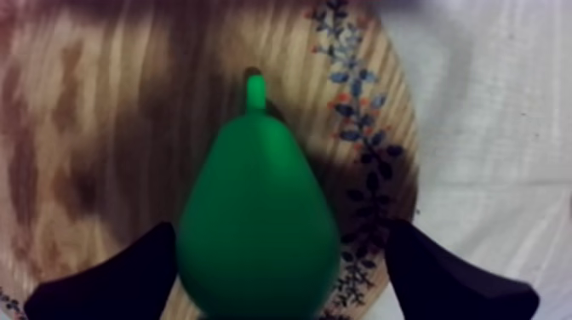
The camera sees pixel (263, 224) at a depth of 0.093 meters.
In camera coordinates, pixel (215, 280) has a depth of 0.093 meters.
The camera is separated from pixel (489, 197) by 0.166 meters.
The camera is separated from pixel (408, 65) by 0.137 meters.
The camera sees pixel (370, 118) at a depth of 0.132 meters.
